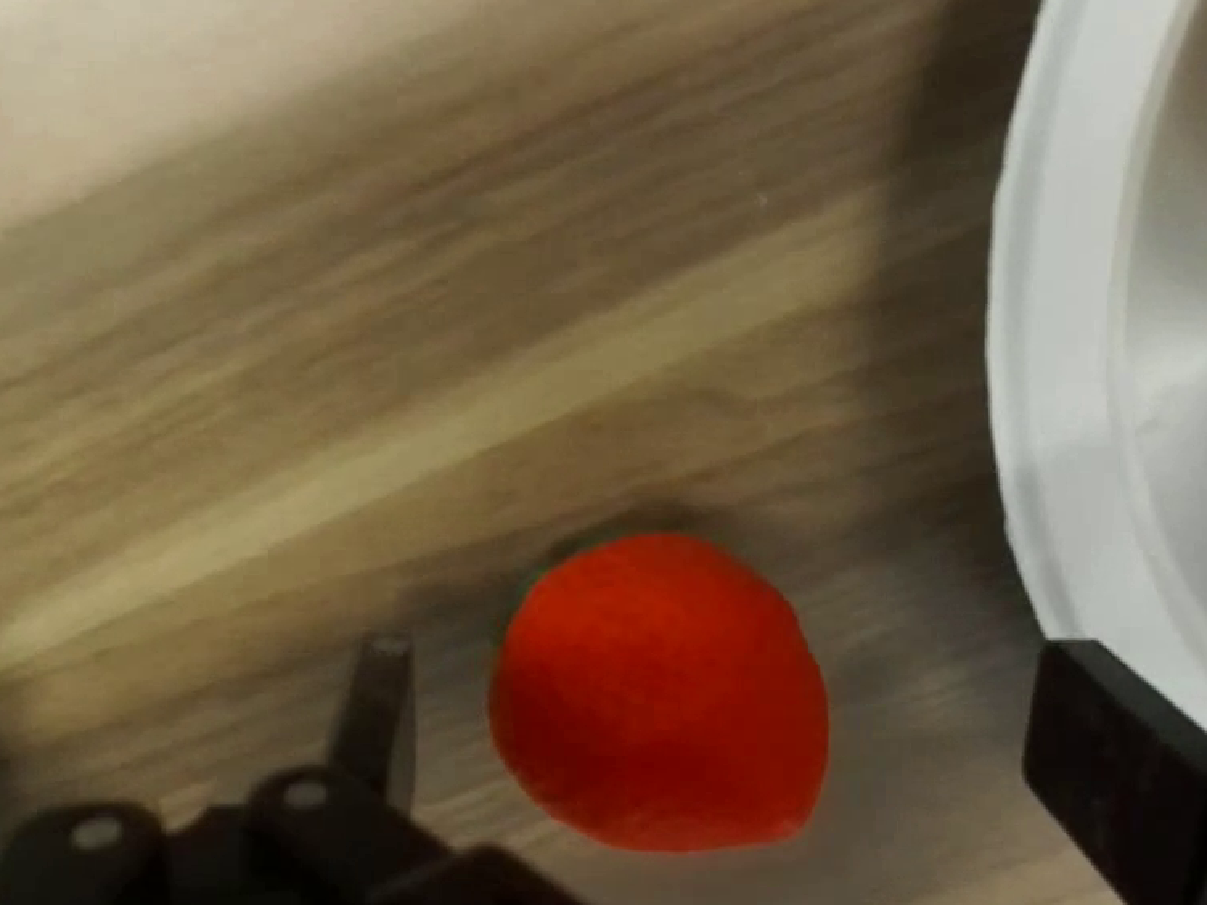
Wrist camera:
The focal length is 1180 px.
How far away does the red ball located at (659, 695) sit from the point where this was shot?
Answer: approx. 144mm
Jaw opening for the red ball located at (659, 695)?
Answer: approx. 44mm
